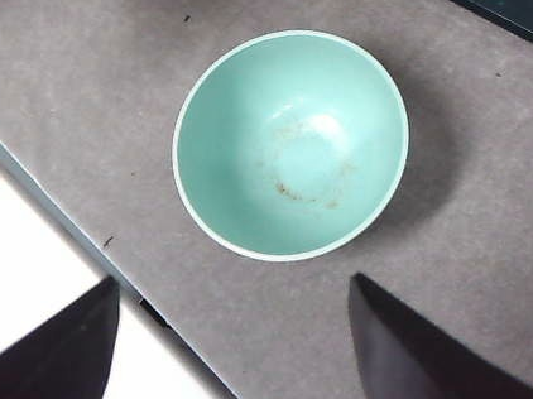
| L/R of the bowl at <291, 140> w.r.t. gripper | right |
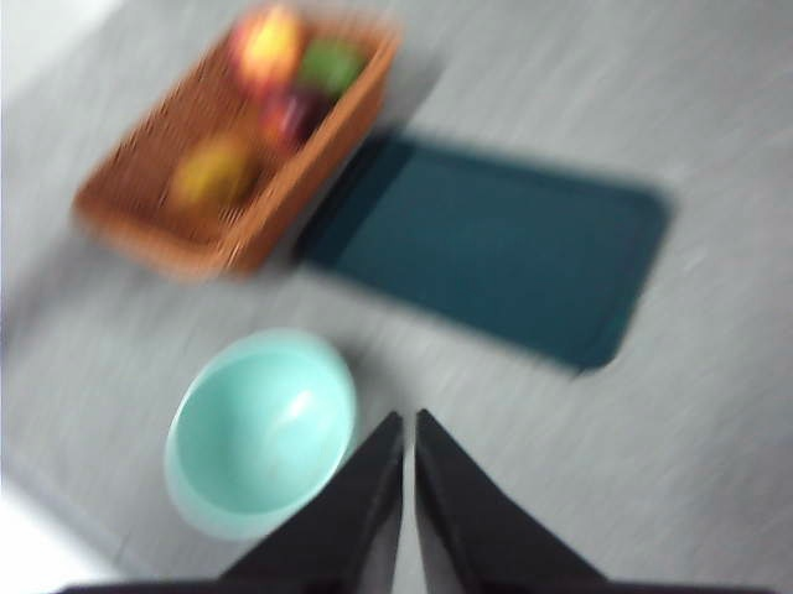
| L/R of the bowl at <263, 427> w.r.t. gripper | left |
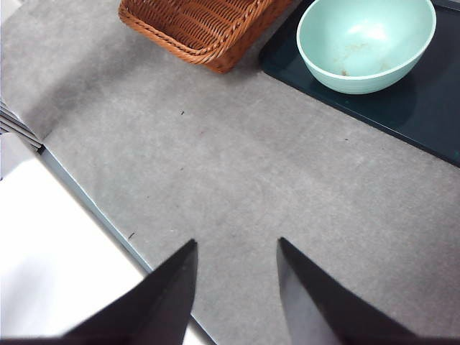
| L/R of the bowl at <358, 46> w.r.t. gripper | right |
